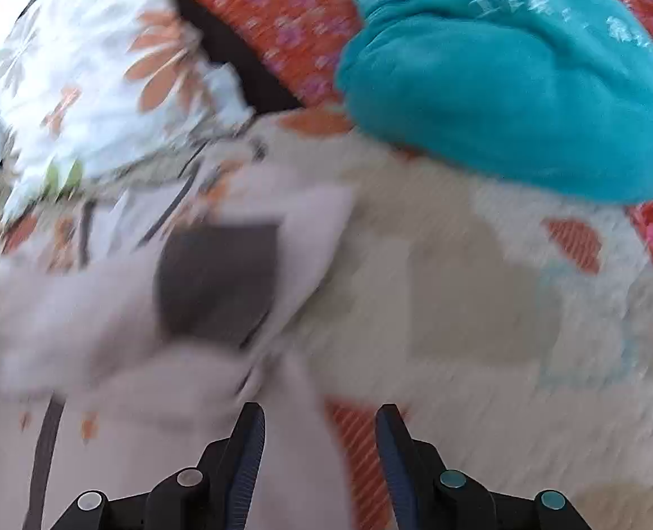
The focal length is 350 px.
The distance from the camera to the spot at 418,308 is 21 cm.
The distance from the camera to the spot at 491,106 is 22 cm.
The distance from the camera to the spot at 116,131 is 35 cm.
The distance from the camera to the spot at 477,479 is 13 cm.
